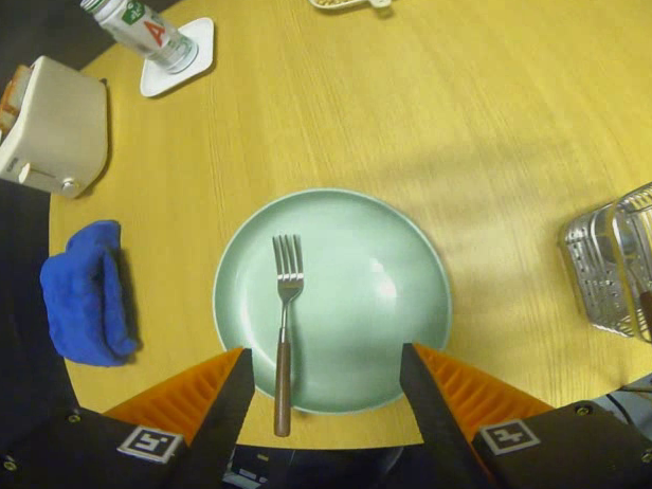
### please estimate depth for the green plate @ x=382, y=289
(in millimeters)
I'd estimate 263 mm.

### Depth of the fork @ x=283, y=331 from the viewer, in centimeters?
27.6 cm.

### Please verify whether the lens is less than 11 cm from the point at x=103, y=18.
no

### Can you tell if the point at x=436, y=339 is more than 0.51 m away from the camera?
no

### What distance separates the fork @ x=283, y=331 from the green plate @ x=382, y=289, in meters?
About 0.090 m.

